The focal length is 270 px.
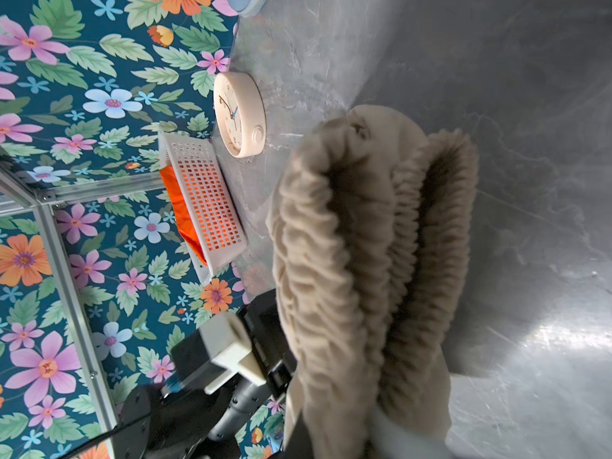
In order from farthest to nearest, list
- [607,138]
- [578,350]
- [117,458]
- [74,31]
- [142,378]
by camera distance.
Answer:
[142,378], [74,31], [117,458], [578,350], [607,138]

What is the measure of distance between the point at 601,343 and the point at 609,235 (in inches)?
2.55

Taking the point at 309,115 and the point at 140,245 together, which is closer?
the point at 309,115

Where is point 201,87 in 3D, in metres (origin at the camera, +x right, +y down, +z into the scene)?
(-0.210, -0.277, 0.590)

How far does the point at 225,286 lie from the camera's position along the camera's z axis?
938mm

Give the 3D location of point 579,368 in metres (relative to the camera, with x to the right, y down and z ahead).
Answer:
(0.178, 0.086, 0.150)

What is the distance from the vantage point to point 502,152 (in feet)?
0.516

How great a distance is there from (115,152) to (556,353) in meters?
0.878

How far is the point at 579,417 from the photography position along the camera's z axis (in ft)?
0.515

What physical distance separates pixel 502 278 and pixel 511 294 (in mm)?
13

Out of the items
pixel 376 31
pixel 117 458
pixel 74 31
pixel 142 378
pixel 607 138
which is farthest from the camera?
pixel 142 378

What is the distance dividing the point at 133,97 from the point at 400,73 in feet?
1.821

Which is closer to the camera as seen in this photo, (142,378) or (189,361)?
(189,361)

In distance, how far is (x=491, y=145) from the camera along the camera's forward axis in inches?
6.36

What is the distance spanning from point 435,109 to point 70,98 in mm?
621

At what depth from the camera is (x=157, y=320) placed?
0.851 metres

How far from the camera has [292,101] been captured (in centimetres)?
35.4

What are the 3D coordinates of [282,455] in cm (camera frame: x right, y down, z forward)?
(-0.5, 5.2, 6.8)

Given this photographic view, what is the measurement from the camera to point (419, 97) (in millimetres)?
198

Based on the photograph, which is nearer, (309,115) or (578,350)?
(578,350)

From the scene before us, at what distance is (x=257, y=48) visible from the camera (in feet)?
1.292

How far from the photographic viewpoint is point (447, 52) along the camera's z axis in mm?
170

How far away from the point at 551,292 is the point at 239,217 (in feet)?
2.108
